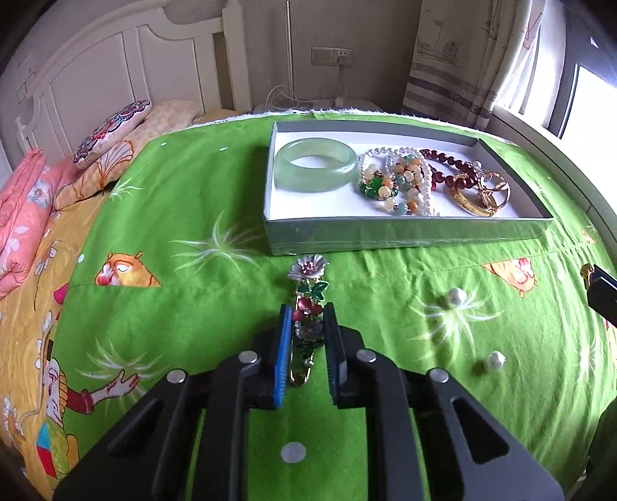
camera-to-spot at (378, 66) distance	75.2 cm.
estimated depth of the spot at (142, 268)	14.8 cm.
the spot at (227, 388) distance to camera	6.0 cm.
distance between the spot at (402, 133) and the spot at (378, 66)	84.5 cm.
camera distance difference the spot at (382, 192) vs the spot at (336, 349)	9.6 cm.
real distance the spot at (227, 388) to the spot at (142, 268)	13.7 cm.
